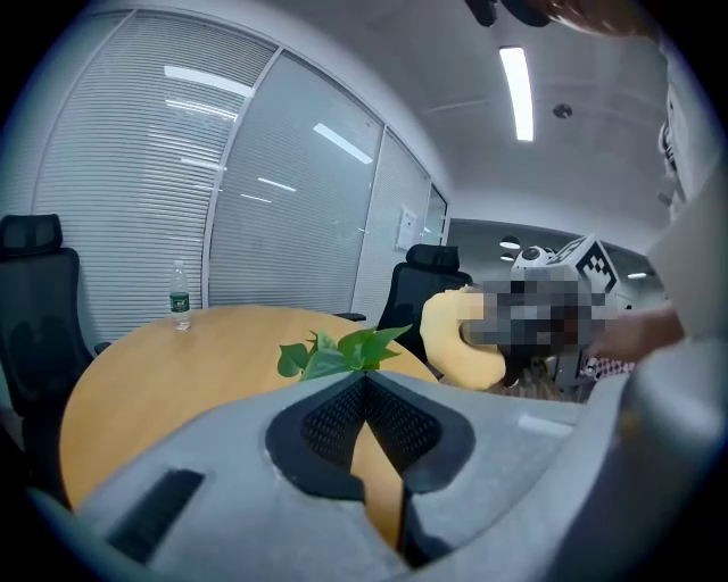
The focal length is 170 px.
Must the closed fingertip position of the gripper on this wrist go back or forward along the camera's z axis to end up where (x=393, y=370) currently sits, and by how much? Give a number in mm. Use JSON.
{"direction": "forward", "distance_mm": 388}

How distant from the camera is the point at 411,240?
2013 millimetres

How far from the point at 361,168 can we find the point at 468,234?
2.798m

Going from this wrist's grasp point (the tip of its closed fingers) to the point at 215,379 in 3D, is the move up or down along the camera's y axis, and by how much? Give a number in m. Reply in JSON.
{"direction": "down", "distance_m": 0.157}

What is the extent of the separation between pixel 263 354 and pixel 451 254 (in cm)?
98.5

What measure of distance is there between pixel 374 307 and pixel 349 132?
158.7 cm

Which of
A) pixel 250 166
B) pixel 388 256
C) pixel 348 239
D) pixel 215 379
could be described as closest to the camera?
pixel 215 379

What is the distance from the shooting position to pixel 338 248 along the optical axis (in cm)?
126.4

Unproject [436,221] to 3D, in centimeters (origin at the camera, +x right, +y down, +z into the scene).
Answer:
(115.0, -110.6, 259.3)

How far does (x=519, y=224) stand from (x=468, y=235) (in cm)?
103.1

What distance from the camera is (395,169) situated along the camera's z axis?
1530 millimetres

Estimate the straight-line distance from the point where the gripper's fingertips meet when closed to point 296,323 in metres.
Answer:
0.663

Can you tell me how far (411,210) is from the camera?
1885 mm

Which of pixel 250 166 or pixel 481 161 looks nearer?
pixel 250 166

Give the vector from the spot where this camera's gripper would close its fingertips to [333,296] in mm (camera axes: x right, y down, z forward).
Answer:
(-261, 7, 1226)

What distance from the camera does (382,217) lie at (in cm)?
155.2

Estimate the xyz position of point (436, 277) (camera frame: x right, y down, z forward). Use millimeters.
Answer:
(407, -61, 951)

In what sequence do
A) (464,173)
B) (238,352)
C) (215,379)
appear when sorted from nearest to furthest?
(215,379) < (238,352) < (464,173)

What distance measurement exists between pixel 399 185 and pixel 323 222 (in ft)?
3.422

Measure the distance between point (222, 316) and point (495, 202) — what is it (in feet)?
12.105

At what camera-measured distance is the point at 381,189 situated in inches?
57.20

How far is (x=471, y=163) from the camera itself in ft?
8.249

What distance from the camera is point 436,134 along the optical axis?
2001mm

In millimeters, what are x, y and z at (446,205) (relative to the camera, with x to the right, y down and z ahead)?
(1460, -1516, 2773)

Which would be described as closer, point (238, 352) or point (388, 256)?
point (238, 352)

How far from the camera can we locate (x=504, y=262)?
8.881ft

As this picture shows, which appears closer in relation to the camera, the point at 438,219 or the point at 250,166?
the point at 250,166
